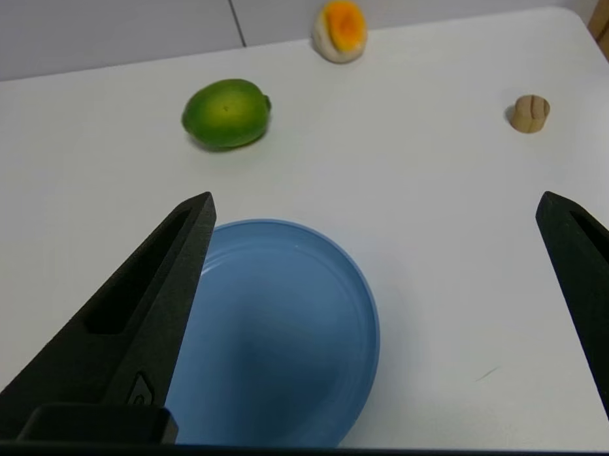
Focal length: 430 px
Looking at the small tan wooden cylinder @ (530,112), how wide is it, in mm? Somewhere near 30 mm.
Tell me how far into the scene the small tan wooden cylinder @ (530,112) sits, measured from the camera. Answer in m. It's about 0.396 m away.
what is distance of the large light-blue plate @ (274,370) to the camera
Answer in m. It's roughly 0.309 m from the lens.
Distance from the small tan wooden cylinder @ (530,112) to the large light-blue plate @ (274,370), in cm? Looks like 32.2 cm.
